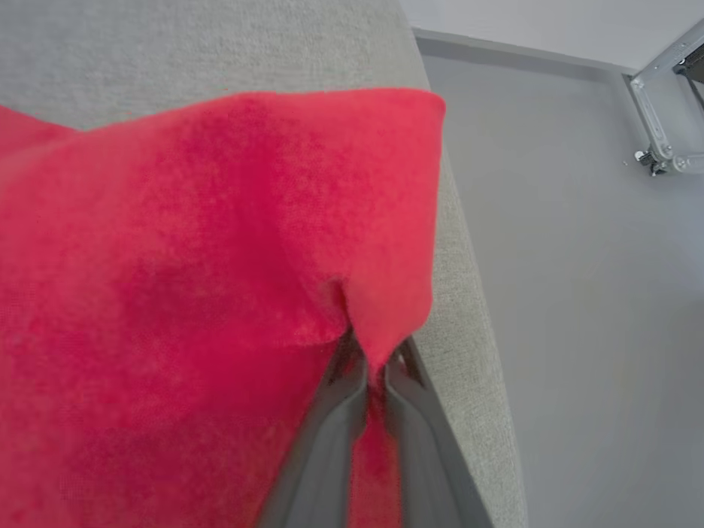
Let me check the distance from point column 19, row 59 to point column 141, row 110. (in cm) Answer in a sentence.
A straight line from point column 19, row 59 to point column 141, row 110 would be 6.1 centimeters long.

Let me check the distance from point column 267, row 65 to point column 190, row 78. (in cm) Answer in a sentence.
A straight line from point column 267, row 65 to point column 190, row 78 would be 4.5 centimeters long.

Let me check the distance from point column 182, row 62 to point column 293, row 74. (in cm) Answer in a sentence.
A straight line from point column 182, row 62 to point column 293, row 74 would be 6.1 centimeters long.

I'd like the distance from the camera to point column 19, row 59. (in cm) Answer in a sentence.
From where the picture was taken, point column 19, row 59 is about 17.6 centimeters away.

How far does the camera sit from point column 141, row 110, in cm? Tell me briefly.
Point column 141, row 110 is at a depth of 18.6 centimeters.

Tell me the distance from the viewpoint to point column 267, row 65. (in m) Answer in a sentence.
Seen from the camera, point column 267, row 65 lies at a depth of 0.219 meters.

